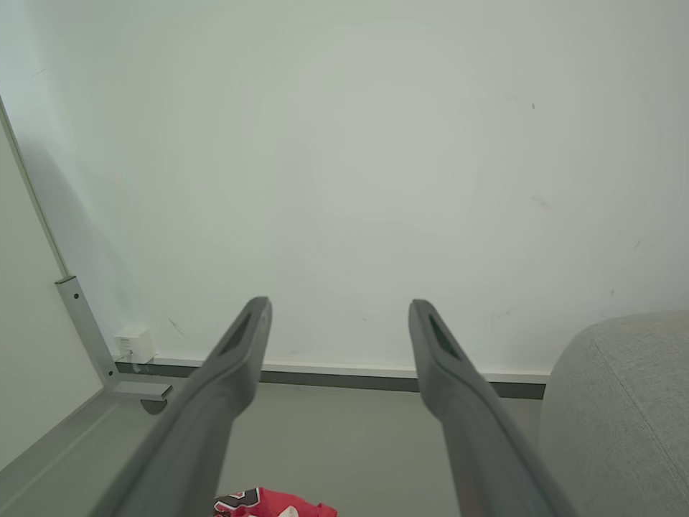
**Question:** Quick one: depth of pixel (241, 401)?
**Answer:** 8.2 cm.

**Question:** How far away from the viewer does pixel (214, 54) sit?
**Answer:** 67.9 cm.

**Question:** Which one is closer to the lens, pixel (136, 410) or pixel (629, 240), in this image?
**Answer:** Pixel (629, 240).

